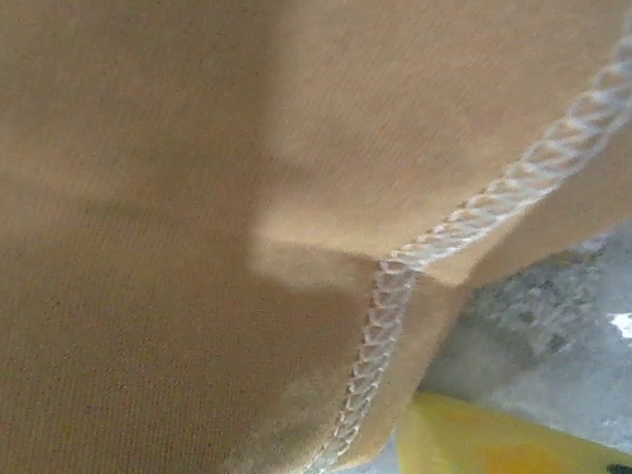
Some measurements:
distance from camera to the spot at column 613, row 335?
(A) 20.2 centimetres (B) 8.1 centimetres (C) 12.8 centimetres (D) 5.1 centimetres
(B) 8.1 centimetres
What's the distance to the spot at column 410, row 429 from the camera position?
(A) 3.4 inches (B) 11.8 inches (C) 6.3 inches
(A) 3.4 inches
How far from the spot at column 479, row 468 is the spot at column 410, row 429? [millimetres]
22 millimetres
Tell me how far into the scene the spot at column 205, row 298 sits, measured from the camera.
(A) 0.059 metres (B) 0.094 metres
(A) 0.059 metres
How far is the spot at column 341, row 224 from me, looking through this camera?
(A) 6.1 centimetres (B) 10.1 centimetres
(A) 6.1 centimetres
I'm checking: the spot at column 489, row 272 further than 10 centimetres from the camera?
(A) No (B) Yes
(A) No
